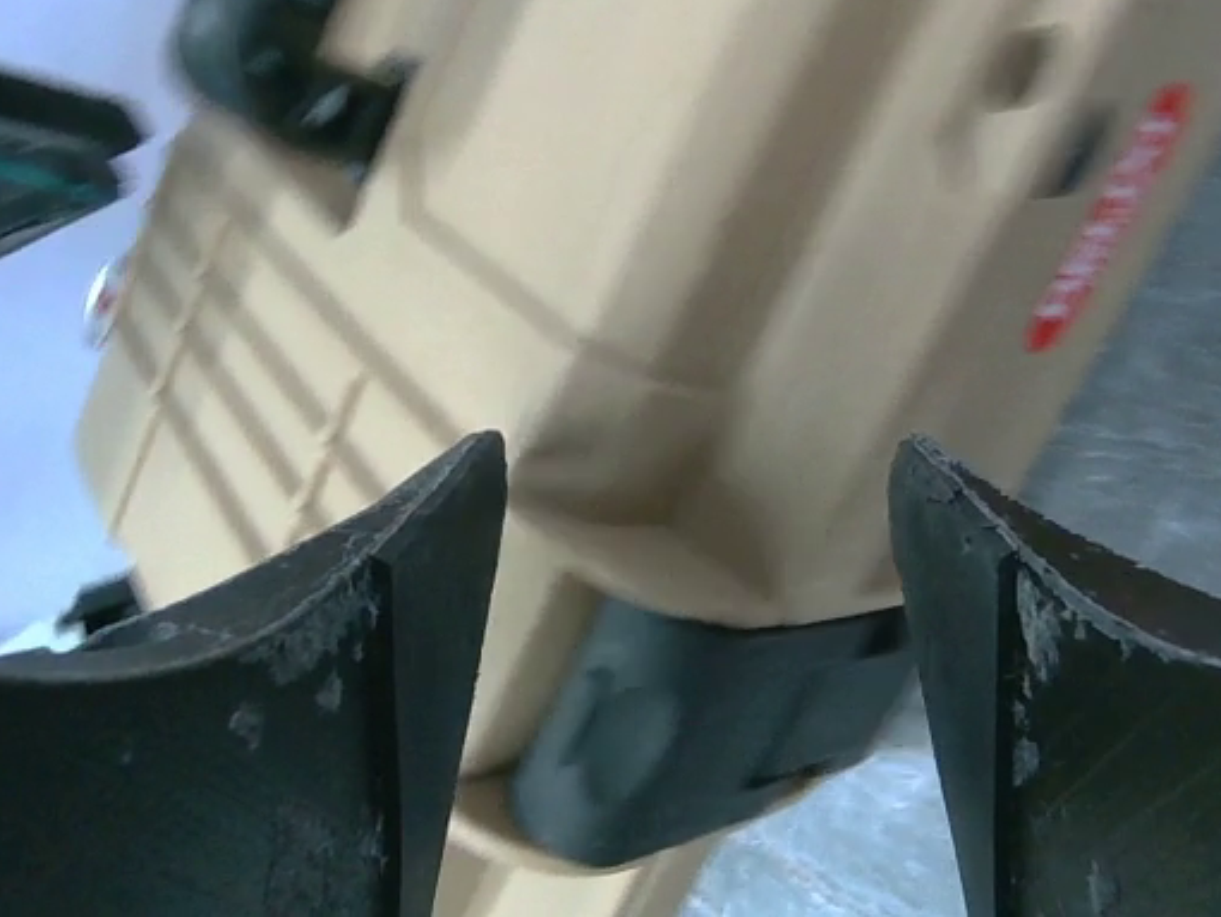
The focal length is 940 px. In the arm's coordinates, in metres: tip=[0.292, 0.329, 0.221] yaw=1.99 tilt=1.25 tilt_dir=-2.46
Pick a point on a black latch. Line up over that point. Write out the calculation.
Black latch: pixel (688, 726)
Where the gripper would land: (759, 469)
Offset right in the picture ≈ -0.013 m
Offset up in the picture ≈ -0.042 m
Picture right, in the arm's axes = (cos(yaw), sin(yaw)) = (cos(1.99), sin(1.99)) = (-0.407, 0.913)
Picture up, in the arm's axes = (-sin(yaw), cos(yaw)) = (-0.913, -0.407)
Move = offset right × picture right + offset up × picture up = -0.013 × (-0.407, 0.913) + (-0.042) × (-0.913, -0.407) = (0.044, 0.005) m
New position = tip + move = (0.292, 0.329) + (0.044, 0.005) = (0.336, 0.334) m
Length of the move = √(0.044² + 0.005²) = 0.044 m
Lined up before moving (within 0.02 m)? 0.044 ≥ 0.02, so no
